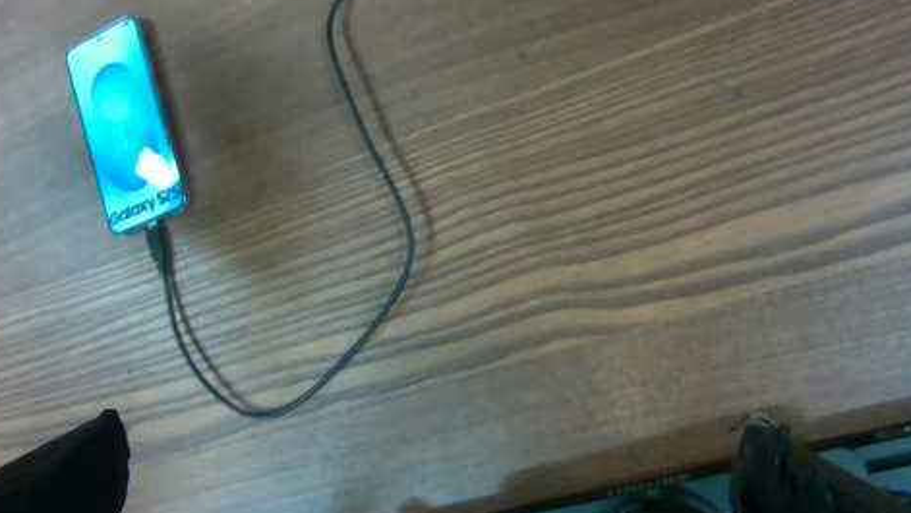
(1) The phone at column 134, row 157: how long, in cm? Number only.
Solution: 14.5
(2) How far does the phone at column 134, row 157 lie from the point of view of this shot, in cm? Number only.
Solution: 44.0
